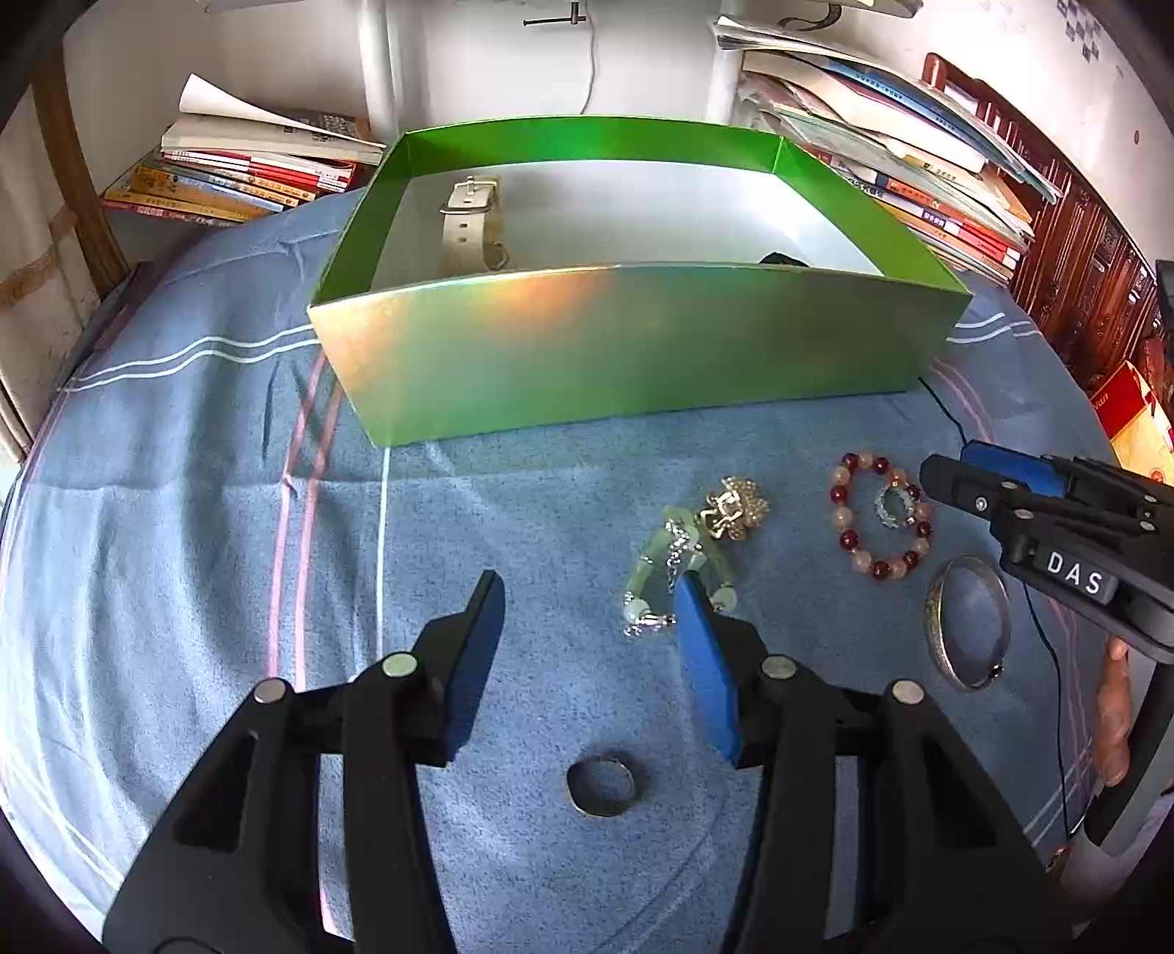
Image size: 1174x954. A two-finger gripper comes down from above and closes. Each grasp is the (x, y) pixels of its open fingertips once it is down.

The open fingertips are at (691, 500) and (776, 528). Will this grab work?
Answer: Yes

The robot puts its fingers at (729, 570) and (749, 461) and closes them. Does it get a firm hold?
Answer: No

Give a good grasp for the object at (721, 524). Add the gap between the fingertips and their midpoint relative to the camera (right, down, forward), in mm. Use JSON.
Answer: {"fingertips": [[722, 466], [747, 563]], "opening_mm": 40, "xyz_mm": [54, 17, 158]}

